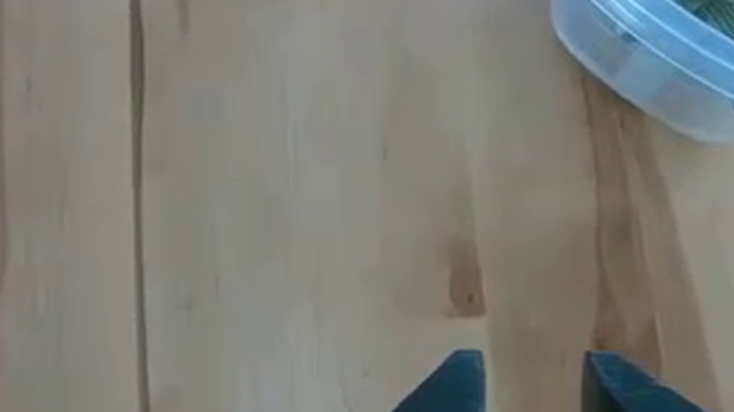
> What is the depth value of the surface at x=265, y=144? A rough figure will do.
20 centimeters
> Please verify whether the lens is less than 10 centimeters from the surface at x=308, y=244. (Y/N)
N
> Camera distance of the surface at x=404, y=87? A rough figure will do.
20 centimeters
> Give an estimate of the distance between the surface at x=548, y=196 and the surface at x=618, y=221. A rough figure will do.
2 centimeters
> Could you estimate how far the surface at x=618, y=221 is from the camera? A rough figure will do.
19 centimeters
